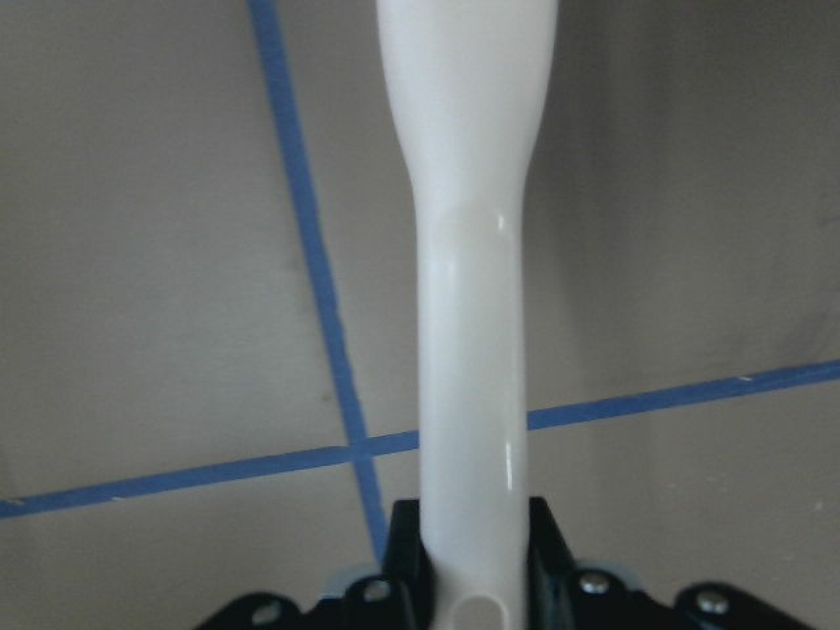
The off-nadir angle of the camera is 22 degrees.
